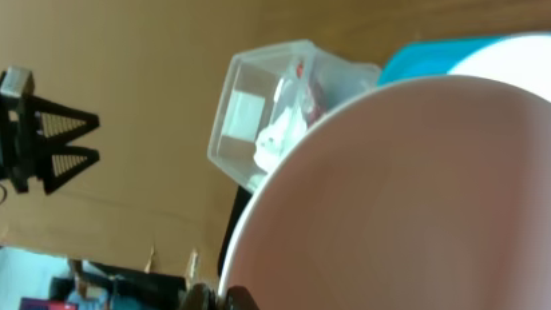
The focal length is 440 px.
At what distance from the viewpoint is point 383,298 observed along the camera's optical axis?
0.14m

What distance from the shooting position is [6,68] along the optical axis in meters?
0.85

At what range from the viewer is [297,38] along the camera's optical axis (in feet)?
2.56

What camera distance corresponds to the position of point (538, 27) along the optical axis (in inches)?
13.98

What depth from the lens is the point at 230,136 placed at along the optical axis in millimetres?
765

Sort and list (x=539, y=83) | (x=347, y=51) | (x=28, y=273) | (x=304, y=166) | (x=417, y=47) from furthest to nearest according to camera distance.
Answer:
(x=28, y=273) → (x=347, y=51) → (x=417, y=47) → (x=539, y=83) → (x=304, y=166)

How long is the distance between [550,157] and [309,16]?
667 millimetres

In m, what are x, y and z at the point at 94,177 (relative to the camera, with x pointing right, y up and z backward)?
(-0.423, -0.052, -0.968)

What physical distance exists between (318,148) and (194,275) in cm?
102.7

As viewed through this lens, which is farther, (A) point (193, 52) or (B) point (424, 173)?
(A) point (193, 52)

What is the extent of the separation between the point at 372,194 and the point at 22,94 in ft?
1.33

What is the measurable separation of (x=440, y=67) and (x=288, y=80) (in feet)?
1.16

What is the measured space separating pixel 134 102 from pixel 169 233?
1.105ft

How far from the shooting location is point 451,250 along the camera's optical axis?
0.14 meters

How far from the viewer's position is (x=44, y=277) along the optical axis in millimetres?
3091

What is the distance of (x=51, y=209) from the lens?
0.94 metres

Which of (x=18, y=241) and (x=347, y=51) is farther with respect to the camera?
(x=18, y=241)

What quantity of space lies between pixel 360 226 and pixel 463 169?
0.04 meters

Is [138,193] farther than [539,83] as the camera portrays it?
Yes

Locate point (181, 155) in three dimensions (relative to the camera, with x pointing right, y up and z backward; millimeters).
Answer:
(-230, -1, -1035)

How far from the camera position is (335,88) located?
48.9 cm

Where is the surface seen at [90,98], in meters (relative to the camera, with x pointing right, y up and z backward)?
(-0.417, 0.128, -0.931)

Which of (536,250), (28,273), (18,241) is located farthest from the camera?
(28,273)
